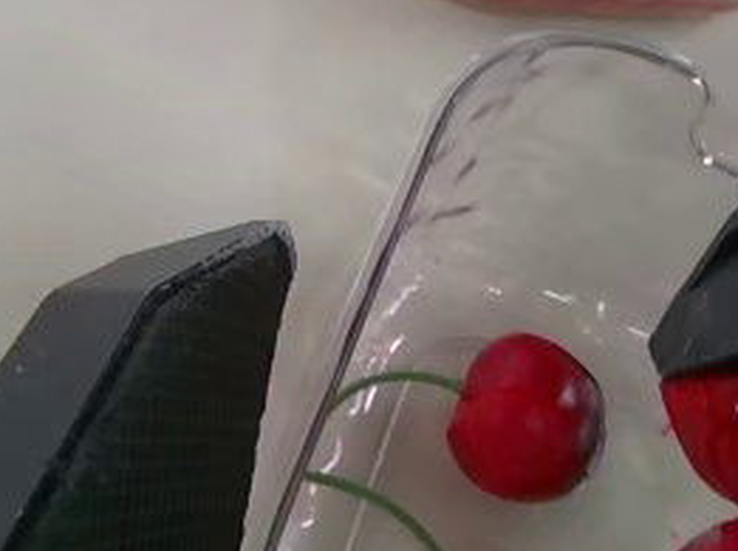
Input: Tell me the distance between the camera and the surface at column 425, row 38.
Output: 28.1 cm
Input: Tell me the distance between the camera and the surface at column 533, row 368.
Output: 21.2 cm
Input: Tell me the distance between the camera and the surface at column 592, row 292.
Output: 25.5 cm
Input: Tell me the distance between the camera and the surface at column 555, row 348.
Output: 21.8 cm
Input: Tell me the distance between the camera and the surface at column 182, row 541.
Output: 7.8 cm
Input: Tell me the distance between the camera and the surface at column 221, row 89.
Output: 25.2 cm
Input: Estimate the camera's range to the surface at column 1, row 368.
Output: 7.4 cm
